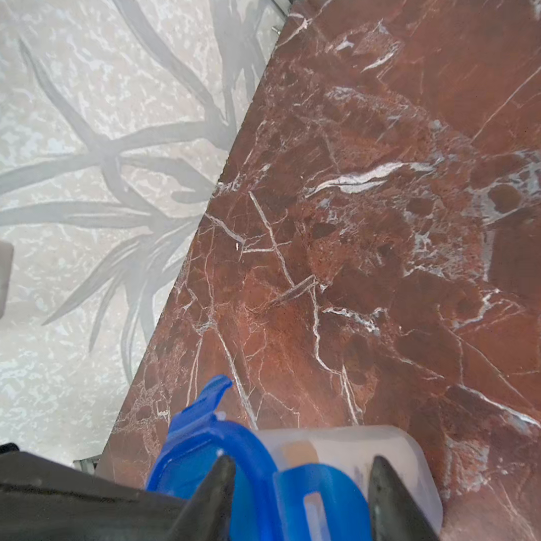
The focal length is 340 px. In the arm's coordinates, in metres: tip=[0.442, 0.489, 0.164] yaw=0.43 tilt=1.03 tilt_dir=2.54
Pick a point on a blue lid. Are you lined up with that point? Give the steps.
Blue lid: at (280, 539)
Going straight down, the gripper lands at: (465, 442)
Gap right in the picture ≈ -0.012 m
Gap up in the picture ≈ -0.019 m
Picture right, in the arm's axes = (cos(yaw), sin(yaw)) = (cos(0.43), sin(0.43)) = (0.909, 0.417)
Picture up, in the arm's axes = (-sin(yaw), cos(yaw)) = (-0.417, 0.909)
Move = gap right × picture right + gap up × picture up = -0.012 × (0.909, 0.417) + (-0.019) × (-0.417, 0.909) = (-0.003, -0.022) m
New position = tip + move = (0.442, 0.489) + (-0.003, -0.022) = (0.439, 0.467) m
Length of the move = √((-0.003)² + (-0.022)²) = 0.022 m
Lined up (within 0.02 m)? 0.022 ≥ 0.02, so no
